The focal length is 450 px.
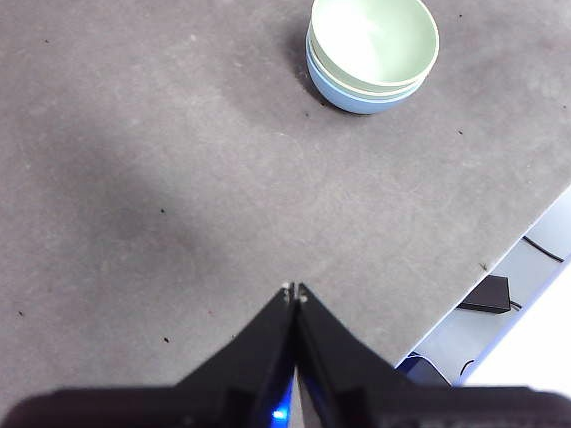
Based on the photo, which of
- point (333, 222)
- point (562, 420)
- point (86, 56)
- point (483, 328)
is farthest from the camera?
point (483, 328)

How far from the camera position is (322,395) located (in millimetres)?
84

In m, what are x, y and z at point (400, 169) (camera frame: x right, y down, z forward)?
(0.130, -0.050, 0.508)

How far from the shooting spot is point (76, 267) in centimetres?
41.9

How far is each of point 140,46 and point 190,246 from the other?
0.25 metres

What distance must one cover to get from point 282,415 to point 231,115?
0.43m

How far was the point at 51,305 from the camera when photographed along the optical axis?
15.94 inches

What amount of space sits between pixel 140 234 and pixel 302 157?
0.19m

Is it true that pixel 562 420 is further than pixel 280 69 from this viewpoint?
No

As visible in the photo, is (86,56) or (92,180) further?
(86,56)

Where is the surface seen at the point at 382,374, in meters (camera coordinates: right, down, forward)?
(0.017, 0.029, 0.082)

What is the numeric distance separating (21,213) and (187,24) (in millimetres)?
285

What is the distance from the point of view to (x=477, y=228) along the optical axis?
49.3 cm

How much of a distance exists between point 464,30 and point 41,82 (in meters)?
0.53

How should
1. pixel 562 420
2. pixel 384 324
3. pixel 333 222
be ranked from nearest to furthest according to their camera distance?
pixel 562 420
pixel 384 324
pixel 333 222

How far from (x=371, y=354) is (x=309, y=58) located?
0.45 meters

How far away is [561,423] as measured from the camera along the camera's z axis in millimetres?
52

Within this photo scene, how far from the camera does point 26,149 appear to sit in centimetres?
45.7

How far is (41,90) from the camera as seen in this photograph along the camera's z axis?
485 mm

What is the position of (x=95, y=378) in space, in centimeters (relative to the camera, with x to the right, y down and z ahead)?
(-15.9, 13.8, 38.7)

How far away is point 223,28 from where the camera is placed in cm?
55.2

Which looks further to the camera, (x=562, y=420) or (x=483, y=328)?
(x=483, y=328)

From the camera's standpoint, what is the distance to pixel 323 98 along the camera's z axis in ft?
1.74
